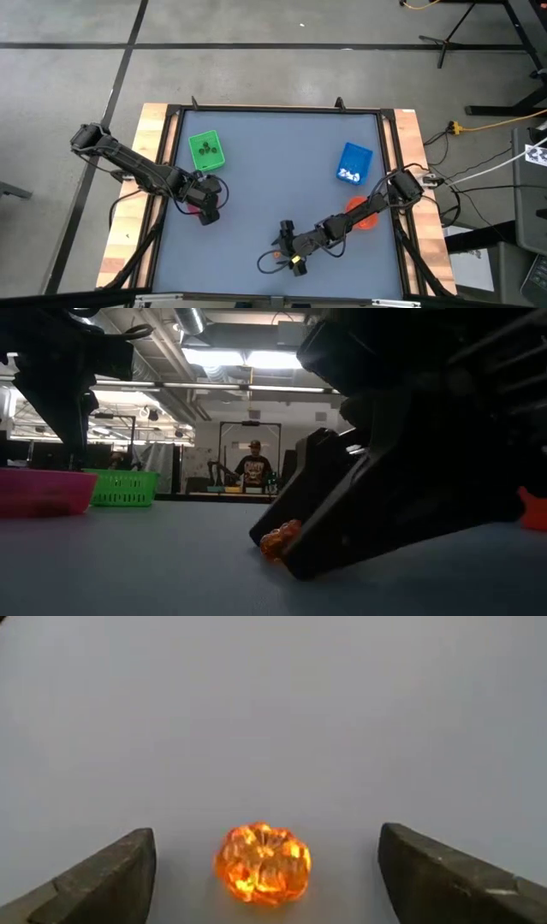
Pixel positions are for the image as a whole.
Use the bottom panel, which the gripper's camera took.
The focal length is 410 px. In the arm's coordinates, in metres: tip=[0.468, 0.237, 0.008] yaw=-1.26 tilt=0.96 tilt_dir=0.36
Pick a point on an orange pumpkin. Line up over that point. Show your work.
Orange pumpkin: pixel (263, 861)
Spot straight below the gripper: (267, 849)
Error right in the image ~ -0.001 m
Error up in the image ~ -0.007 m
Image right, in the arm's axes = (cos(yaw), sin(yaw)) = (cos(-1.26), sin(-1.26)) = (0.306, -0.952)
Image up, in the arm's axes = (-sin(yaw), cos(yaw)) = (0.952, 0.306)
Move = error right * image right + error up * image up = -0.001 * (0.306, -0.952) + (-0.007) * (0.952, 0.306) = (-0.007, -0.001) m
Goal = tip + move = (0.468, 0.237) + (-0.007, -0.001) = (0.461, 0.236) m
Distance to move = sqrt((-0.007)**2 + (-0.001)**2) = 0.007 m
Lined up already (within 0.02 m)? 0.007 < 0.02, so yes
